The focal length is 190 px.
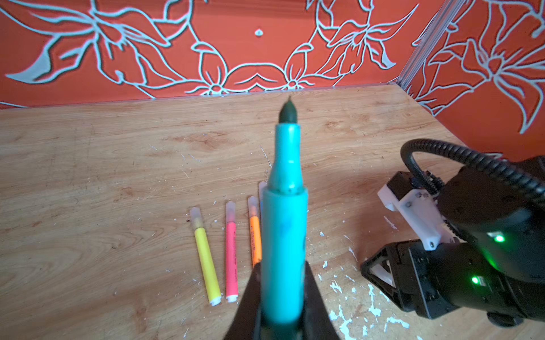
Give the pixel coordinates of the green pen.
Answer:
(284,224)

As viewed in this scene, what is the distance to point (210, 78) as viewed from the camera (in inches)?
20.11

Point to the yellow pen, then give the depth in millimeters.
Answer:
(206,255), 273 millimeters

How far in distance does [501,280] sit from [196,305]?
31.4 centimetres

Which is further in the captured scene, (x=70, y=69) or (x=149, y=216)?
(x=70, y=69)

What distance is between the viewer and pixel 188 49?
448mm

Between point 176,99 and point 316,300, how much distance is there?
527mm

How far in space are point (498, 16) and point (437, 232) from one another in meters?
0.653

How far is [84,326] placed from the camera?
0.730ft

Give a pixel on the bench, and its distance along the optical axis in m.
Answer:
[88,176], 0.332 m

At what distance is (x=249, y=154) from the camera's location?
0.410 metres

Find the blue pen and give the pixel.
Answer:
(261, 191)

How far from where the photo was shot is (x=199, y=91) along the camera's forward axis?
0.527m

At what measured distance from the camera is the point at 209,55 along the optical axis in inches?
18.61

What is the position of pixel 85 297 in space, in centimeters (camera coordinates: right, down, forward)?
(-23.8, 15.6, 23.8)

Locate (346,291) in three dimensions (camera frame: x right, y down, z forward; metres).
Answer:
(0.102, 0.176, 0.281)

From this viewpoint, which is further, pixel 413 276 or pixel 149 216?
pixel 149 216

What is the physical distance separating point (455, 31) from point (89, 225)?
3.242ft

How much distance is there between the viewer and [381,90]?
65.4 cm

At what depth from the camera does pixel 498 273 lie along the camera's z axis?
0.521 ft

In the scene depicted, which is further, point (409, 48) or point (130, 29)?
point (409, 48)
